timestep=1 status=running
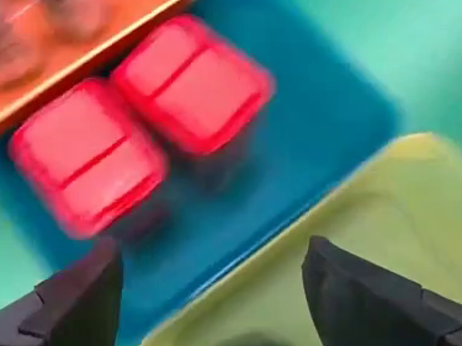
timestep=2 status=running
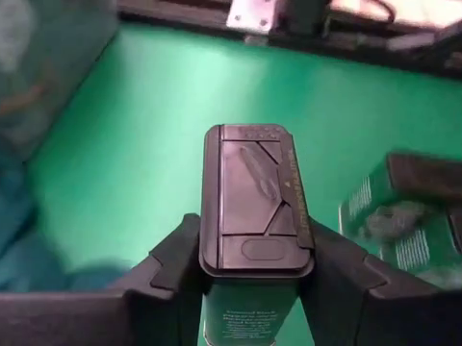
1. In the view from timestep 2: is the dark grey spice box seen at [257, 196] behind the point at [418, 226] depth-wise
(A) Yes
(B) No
B
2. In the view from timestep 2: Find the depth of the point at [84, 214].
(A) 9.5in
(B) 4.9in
A
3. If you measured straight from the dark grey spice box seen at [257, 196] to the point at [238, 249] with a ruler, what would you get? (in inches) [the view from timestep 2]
0.7in
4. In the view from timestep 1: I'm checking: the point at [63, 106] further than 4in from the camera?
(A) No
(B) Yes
B
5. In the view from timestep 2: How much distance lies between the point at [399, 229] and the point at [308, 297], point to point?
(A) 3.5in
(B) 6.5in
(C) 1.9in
B
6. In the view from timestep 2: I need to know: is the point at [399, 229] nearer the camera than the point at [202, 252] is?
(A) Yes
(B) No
B
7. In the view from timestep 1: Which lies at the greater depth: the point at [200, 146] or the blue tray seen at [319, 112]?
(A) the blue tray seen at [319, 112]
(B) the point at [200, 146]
A
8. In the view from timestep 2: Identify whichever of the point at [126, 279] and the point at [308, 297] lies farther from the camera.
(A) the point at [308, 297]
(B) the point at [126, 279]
A
